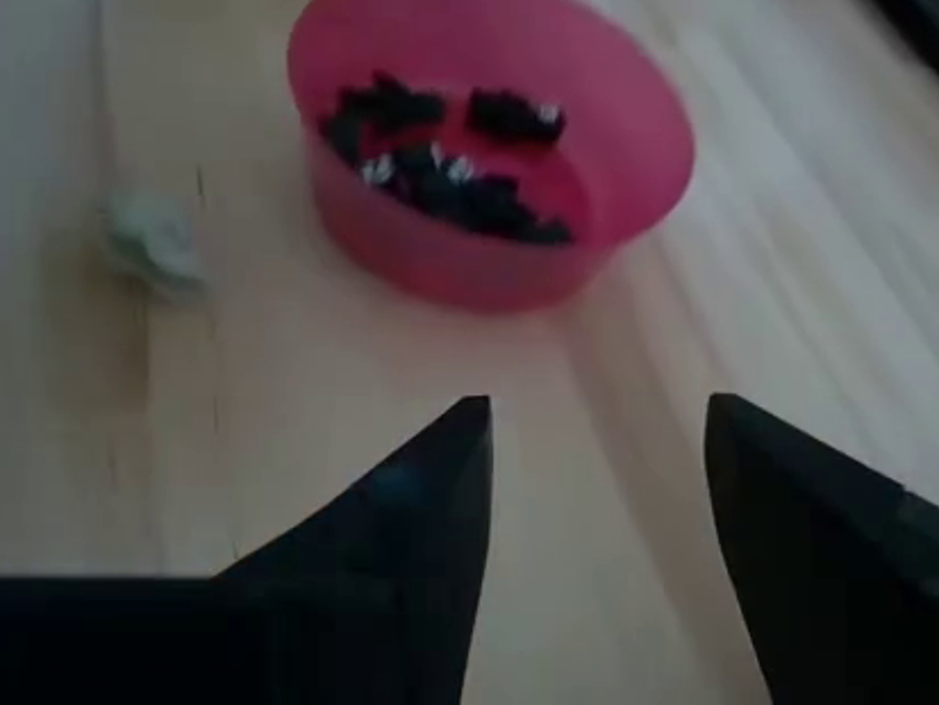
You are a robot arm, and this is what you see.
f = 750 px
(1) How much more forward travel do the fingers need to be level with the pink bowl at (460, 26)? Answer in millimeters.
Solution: 172mm.
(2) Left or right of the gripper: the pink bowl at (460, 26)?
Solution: Left.
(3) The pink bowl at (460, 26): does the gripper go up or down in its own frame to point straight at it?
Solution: Up.
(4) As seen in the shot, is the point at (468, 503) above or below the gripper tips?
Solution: Below.
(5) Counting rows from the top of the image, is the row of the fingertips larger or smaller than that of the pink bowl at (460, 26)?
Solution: Larger.
